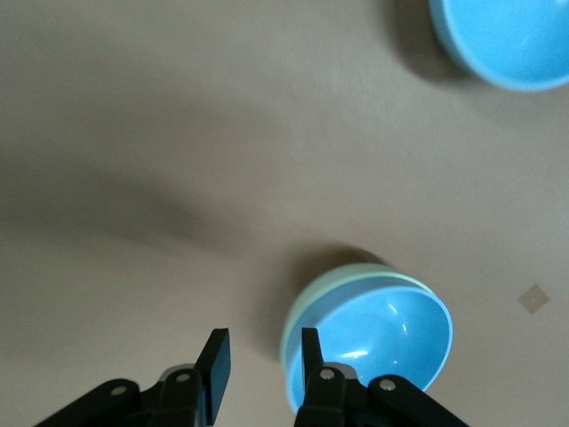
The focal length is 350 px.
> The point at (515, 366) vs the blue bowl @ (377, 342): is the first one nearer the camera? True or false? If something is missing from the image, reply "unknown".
False.
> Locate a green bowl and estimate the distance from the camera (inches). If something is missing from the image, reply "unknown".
(307, 307), 9.9 inches
